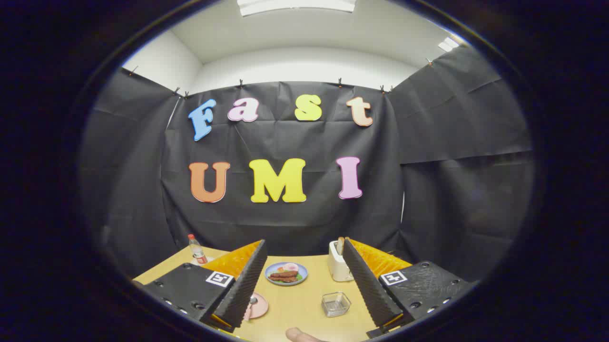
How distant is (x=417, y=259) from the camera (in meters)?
0.677

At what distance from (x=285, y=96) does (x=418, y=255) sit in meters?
1.667

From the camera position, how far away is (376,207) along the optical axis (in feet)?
3.173

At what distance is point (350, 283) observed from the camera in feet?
1.591

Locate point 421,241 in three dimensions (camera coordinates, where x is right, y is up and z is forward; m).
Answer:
(0.745, -0.504, 0.707)

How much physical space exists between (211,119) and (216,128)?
0.130 m

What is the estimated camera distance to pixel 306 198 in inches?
37.81

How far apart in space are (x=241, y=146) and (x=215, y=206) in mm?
500

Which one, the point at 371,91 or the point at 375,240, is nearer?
the point at 375,240

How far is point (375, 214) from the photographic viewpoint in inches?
37.93

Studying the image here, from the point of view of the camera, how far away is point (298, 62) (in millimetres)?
1130

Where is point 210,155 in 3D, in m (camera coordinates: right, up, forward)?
(-0.700, 0.157, 0.917)

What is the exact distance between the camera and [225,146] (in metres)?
0.942

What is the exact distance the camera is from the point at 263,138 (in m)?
0.978

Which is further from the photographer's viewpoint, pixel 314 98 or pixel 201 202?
pixel 314 98

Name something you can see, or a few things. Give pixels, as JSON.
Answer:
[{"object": "table", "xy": [304, 308]}]

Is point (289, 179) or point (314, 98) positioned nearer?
point (289, 179)

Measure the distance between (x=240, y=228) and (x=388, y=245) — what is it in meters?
1.075
